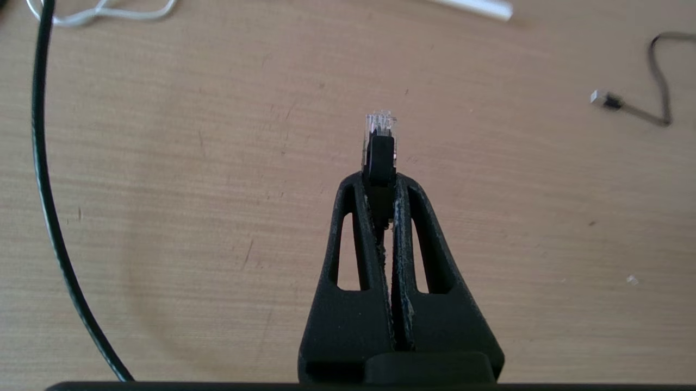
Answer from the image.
Input: Which of the spot at x=465, y=232 and the spot at x=50, y=319 is at the greater distance from the camera?
Output: The spot at x=465, y=232, I'd say.
Input: Which is closer to the camera if you compare the spot at x=321, y=195 and the spot at x=534, y=37?
Output: Going with the spot at x=321, y=195.
Input: how much deeper in the frame is the spot at x=274, y=71 than the spot at x=93, y=115
Answer in cm.
Output: The spot at x=274, y=71 sits 4 cm further back.
Input: Looking at this photo, what's the depth of the spot at x=145, y=105, in cm?
Output: 25 cm, roughly.
